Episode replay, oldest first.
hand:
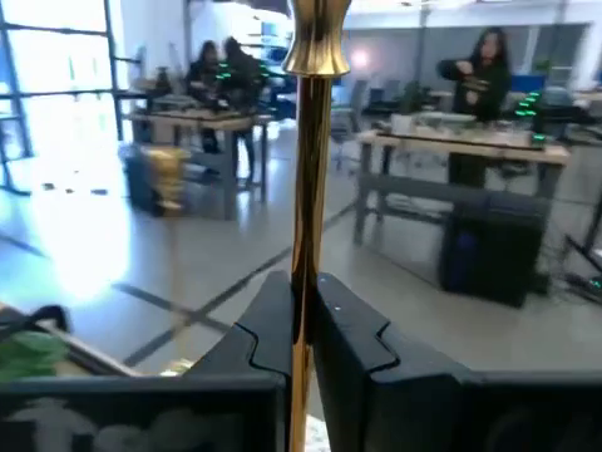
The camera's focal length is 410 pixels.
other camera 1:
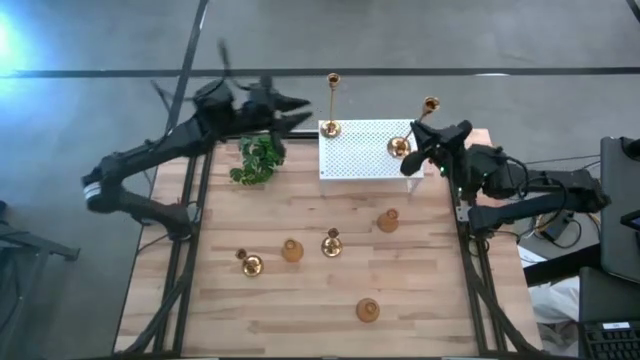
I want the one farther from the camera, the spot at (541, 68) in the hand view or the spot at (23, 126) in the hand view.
spot at (23, 126) in the hand view
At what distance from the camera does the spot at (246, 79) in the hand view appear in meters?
3.87
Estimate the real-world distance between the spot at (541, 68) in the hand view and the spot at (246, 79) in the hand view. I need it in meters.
2.55
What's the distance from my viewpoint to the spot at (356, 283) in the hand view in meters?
2.66
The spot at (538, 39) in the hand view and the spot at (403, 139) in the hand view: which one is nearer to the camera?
spot at (403, 139) in the hand view
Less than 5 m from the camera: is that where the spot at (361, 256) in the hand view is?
Yes
